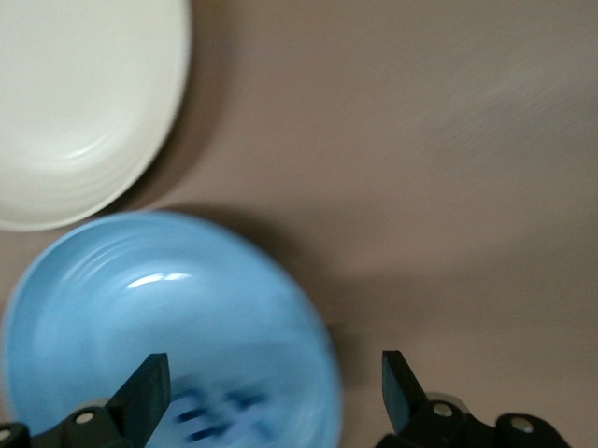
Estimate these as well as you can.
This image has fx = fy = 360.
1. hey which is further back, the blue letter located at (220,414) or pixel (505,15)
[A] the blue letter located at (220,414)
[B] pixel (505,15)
[A] the blue letter located at (220,414)
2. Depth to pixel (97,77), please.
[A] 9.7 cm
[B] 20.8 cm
[B] 20.8 cm
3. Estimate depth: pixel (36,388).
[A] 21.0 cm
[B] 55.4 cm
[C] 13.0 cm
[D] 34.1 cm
[A] 21.0 cm
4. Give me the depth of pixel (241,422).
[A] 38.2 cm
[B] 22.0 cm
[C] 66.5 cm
[B] 22.0 cm
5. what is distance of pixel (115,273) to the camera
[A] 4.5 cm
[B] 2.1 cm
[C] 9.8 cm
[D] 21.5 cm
[D] 21.5 cm
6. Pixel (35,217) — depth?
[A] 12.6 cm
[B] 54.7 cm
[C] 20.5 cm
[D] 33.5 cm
[C] 20.5 cm
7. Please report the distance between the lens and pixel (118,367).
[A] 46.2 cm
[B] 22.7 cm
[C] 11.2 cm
[B] 22.7 cm
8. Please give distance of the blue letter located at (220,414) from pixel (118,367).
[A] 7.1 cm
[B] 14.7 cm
[A] 7.1 cm
